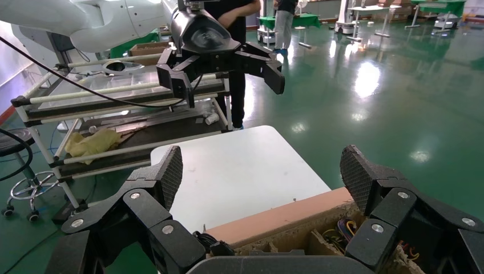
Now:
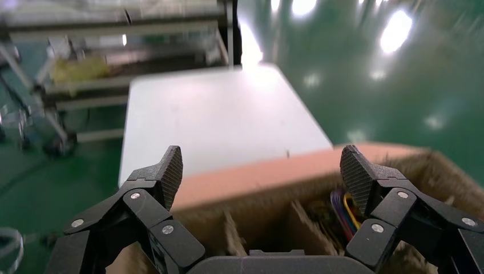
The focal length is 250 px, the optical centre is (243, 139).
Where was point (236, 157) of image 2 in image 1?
[252, 206]
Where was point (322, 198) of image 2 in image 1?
[332, 226]
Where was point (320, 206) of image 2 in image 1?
[331, 232]
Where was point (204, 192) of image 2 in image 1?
[249, 230]
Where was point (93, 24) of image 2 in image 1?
[112, 102]
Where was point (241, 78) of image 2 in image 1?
[245, 137]
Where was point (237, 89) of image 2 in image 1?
[242, 147]
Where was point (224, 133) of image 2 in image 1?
[238, 186]
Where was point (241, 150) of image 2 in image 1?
[256, 199]
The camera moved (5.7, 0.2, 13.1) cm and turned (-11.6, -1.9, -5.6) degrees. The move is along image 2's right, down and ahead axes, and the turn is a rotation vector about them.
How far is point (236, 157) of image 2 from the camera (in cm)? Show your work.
Match in image 1: (252, 206)
Lens distortion: small
With the camera's turn undone = (252, 206) rotated by (11.6, 1.9, 5.6) degrees = (256, 155)
Shift in x = 256 - 236 = 20 px
Pixels from centre = 256 - 243 = 13 px
Depth = (focal length * move right - pixels from centre * move ahead) / shift = (250 * 5.7 - 13 * 13.1) / 20 = (1425 - 170.3) / 20 = 1254.7 / 20 = 62.7 cm
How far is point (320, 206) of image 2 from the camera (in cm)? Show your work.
Match in image 1: (331, 232)
Lens distortion: small
With the camera's turn undone = (331, 232) rotated by (11.6, 1.9, 5.6) degrees = (329, 187)
Shift in y = 187 - 206 = -19 px
Pixels from centre = 187 - 139 = 48 px
Depth = (focal length * move down - pixels from centre * move ahead) / shift = (250 * 0.2 - 48 * 13.1) / (-19) = (50 - 628.8) / (-19) = -578.8 / (-19) = 30.5 cm
